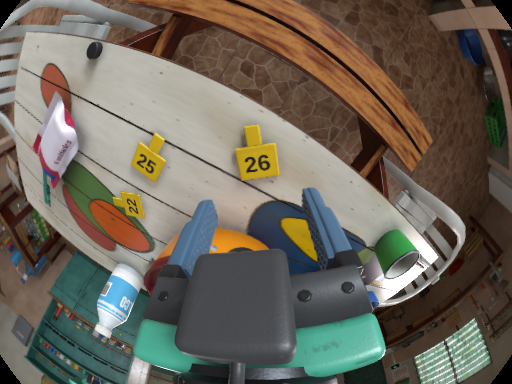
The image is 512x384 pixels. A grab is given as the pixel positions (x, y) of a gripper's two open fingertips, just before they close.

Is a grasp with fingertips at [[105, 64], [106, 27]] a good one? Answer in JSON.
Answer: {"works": false, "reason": "slips"}

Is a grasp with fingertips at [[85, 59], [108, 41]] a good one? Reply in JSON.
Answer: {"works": true}

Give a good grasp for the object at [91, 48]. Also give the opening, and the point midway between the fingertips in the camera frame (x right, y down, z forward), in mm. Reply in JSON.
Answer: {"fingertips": [[92, 67], [102, 33]], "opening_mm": 46, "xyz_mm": [-200, -178, 114]}

